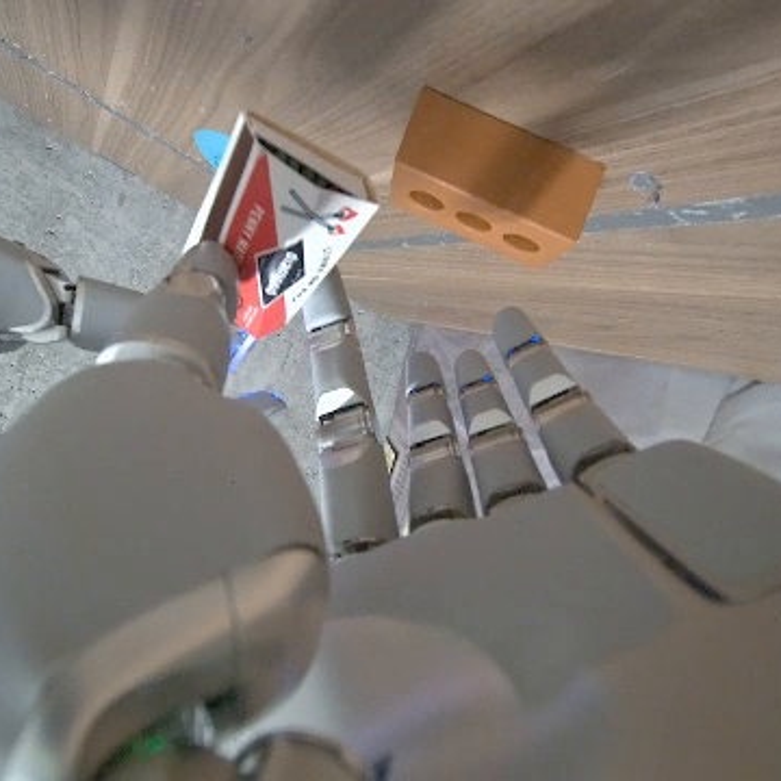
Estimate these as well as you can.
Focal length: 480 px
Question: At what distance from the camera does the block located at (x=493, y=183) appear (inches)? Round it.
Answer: 10 inches

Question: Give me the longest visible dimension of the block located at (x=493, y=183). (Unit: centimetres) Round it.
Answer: 10 centimetres

